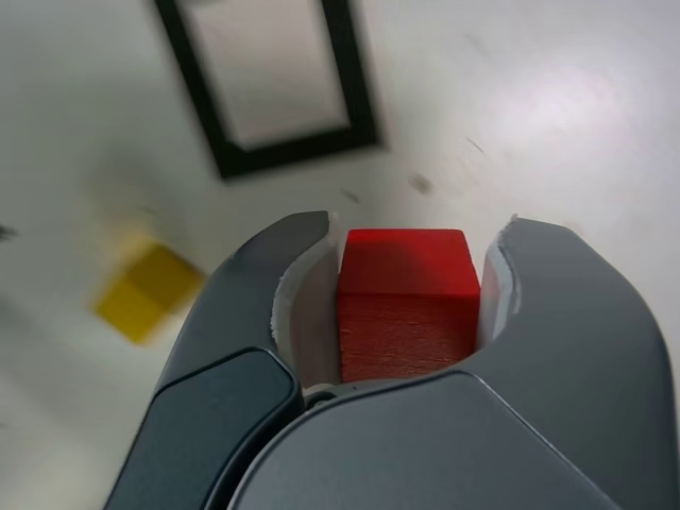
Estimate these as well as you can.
### If I'm looking through this camera, how far away is the surface at 95,143 in meters? Format: JSON
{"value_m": 0.232}

### Compute the depth of the surface at 147,402 in camera coordinates. (in meters) Format: JSON
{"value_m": 0.332}

### Distance of the surface at 621,187 relative to the surface at 177,112 in meters? Format: JSON
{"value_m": 0.228}

